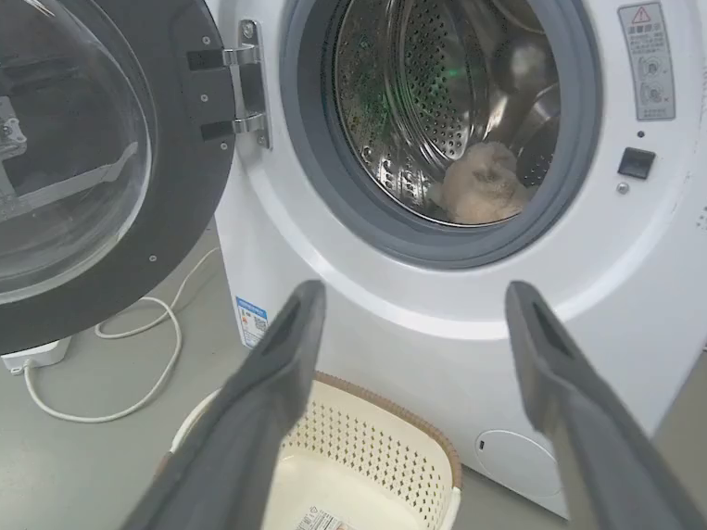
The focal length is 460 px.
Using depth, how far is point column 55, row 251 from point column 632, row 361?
52.1 centimeters
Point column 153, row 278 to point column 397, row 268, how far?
28.2 centimeters
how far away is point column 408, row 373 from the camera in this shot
58.2 centimeters
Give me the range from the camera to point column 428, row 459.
53.3 centimeters
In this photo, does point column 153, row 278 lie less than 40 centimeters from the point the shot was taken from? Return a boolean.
false
